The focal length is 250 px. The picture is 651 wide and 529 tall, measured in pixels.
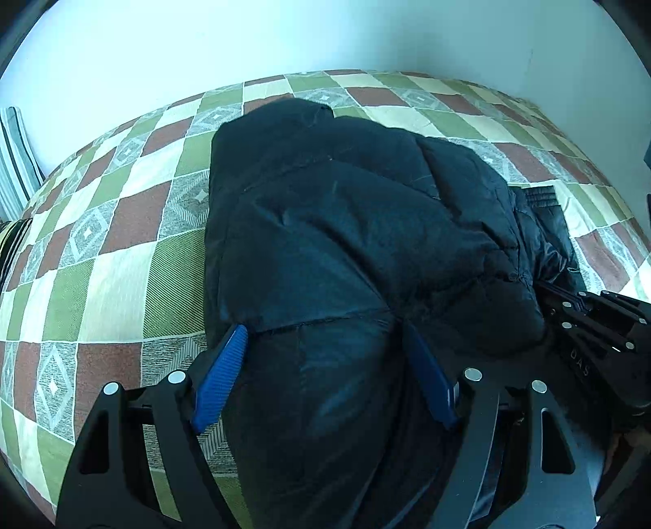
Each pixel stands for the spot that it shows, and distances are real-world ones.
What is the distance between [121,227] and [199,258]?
12.6 cm

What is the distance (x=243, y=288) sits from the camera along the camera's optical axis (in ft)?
0.387

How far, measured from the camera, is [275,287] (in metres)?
0.115

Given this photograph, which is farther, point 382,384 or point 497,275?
point 497,275

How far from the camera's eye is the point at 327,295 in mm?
117

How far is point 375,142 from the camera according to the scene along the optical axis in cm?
15.9

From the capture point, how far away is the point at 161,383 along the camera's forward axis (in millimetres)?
62

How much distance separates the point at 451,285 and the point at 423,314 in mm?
25

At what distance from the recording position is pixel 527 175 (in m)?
0.256

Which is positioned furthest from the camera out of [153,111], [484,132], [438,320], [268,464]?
[153,111]

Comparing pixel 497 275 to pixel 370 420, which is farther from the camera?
pixel 497 275

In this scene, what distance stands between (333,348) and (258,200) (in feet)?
0.300

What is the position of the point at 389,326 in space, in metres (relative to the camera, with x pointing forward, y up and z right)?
(0.118, -0.030, 0.032)

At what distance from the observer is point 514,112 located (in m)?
0.388

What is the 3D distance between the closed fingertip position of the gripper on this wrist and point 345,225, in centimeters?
5.7

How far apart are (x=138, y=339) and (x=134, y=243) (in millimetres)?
100

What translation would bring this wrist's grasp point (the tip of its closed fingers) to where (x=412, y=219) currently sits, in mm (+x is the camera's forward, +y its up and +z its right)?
(6, 61, 50)

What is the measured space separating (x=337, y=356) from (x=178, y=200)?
218 millimetres

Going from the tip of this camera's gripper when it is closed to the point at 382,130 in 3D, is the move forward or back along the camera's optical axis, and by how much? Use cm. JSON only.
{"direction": "forward", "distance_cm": 3.4}

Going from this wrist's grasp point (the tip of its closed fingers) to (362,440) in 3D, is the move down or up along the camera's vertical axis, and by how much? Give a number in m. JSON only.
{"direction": "down", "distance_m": 0.040}

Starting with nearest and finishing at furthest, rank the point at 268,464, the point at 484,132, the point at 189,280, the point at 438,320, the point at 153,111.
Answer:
the point at 268,464
the point at 438,320
the point at 189,280
the point at 484,132
the point at 153,111

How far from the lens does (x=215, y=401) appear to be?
0.238 feet

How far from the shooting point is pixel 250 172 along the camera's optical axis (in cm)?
15.6

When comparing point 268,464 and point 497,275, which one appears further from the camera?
point 497,275

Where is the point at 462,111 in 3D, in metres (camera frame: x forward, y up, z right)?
(0.342, 0.282, 0.251)

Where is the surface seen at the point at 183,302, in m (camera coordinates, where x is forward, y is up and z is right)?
(0.159, -0.027, -0.103)

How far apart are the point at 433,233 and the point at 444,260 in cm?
1.7
